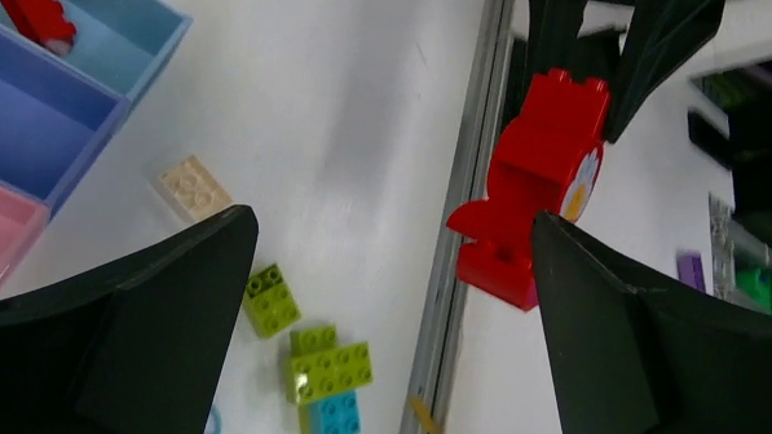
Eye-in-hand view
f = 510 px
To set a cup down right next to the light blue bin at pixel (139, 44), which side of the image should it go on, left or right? left
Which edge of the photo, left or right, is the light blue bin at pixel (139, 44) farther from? right
